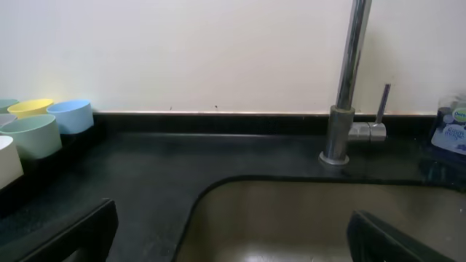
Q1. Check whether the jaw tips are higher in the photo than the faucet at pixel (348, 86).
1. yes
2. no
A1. 2

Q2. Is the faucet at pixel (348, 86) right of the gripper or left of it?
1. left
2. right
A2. 2

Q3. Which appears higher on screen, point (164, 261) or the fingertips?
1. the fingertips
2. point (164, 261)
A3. 1

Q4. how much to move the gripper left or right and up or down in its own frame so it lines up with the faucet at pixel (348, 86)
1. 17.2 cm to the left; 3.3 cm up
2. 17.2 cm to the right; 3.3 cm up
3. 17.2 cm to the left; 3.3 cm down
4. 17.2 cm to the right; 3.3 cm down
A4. 4

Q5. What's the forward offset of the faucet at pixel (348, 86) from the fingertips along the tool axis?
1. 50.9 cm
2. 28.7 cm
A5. 2

